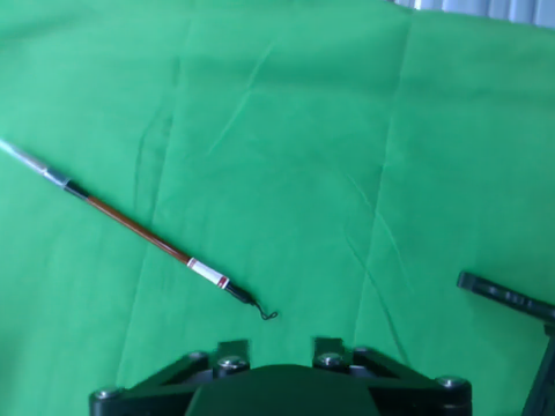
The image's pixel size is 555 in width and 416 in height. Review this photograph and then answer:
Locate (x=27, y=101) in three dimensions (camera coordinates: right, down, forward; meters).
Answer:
(-0.207, -0.088, 0.438)

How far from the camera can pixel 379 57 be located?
17.08 inches

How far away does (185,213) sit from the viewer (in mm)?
433

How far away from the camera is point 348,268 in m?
0.43

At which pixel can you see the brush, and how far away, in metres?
[139,229], 0.430 metres

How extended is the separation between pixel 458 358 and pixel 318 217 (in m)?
0.16

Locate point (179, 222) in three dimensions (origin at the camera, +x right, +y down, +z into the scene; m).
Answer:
(-0.080, 0.012, 0.432)

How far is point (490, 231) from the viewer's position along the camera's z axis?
16.82 inches

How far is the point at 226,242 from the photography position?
43.1cm

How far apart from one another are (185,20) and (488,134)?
270 millimetres

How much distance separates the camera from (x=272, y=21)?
1.434 feet

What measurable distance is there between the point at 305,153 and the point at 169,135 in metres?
0.11

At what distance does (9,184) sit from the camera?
1.428 ft

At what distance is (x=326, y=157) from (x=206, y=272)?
0.14 meters

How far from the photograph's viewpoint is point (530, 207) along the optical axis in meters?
0.43
